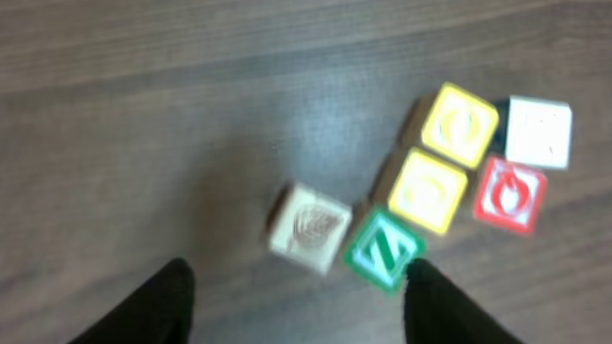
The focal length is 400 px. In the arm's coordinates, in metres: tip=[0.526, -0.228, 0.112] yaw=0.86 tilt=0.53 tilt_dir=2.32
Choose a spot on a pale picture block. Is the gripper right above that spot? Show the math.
Pale picture block: pixel (312, 219)
Going straight down, the gripper lands at: (279, 229)
Error right in the picture ≈ 0.015 m
Error up in the picture ≈ 0.005 m
Picture right, in the arm's axes = (cos(yaw), sin(yaw)) = (cos(0.86), sin(0.86)) = (0.652, 0.758)
Picture up, in the arm's axes = (-sin(yaw), cos(yaw)) = (-0.758, 0.652)
Move = error right · picture right + error up · picture up = 0.015 · (0.652, 0.758) + 0.005 · (-0.758, 0.652) = (0.006, 0.015) m
Target = tip + move = (0.526, -0.228) + (0.006, 0.015) = (0.532, -0.213) m
Length of the move = √(0.006² + 0.015²) = 0.016 m
Lined up (within 0.02 m)? 0.016 < 0.02, so yes
